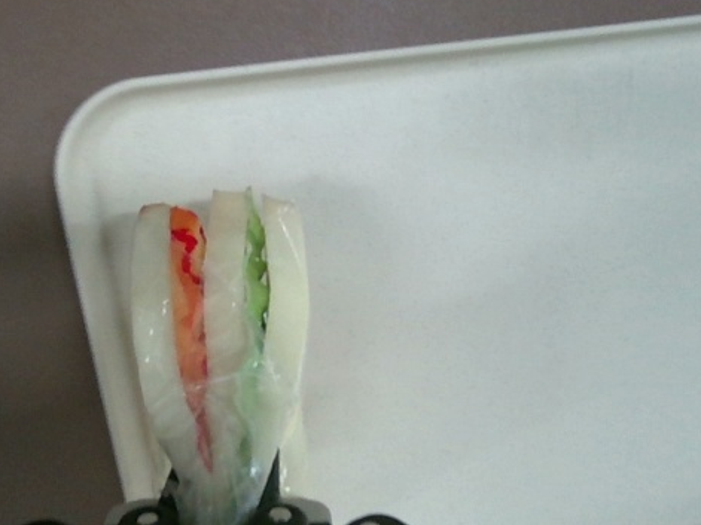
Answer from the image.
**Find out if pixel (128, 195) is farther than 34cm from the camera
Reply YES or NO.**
NO

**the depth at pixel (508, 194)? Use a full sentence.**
The photo places pixel (508, 194) at a depth of 24.8cm.

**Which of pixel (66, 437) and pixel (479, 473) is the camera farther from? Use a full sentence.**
Of pixel (66, 437) and pixel (479, 473), the camera is farther from pixel (479, 473).

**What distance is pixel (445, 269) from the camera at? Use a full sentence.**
The z-distance from the camera to pixel (445, 269) is 24.7cm.

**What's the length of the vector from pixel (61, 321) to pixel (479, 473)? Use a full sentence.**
From pixel (61, 321) to pixel (479, 473) it is 19.2cm.

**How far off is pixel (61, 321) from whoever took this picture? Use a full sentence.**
Pixel (61, 321) lies at roughly 21.3cm from the camera.

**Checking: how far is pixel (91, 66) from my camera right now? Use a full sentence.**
Along the camera's viewing axis, pixel (91, 66) is 20.0cm out.

